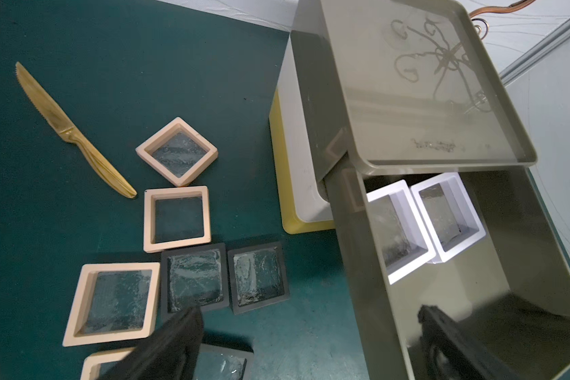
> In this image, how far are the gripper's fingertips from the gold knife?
0.309 m
